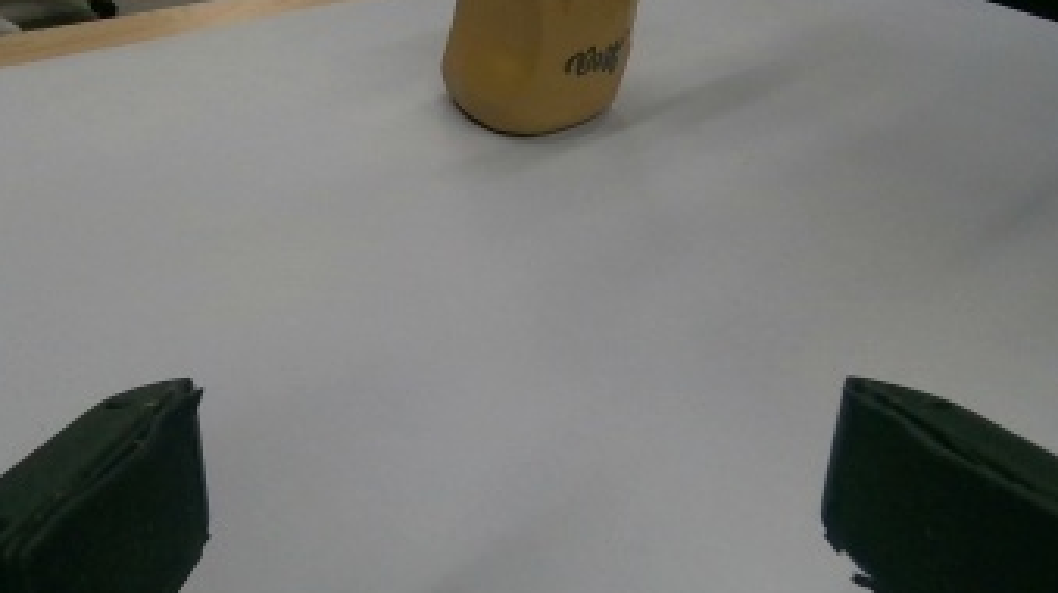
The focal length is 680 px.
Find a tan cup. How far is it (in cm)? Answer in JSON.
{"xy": [538, 42], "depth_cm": 27.3}
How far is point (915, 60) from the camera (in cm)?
40.2
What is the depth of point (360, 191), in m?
0.265
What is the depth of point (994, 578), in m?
0.069
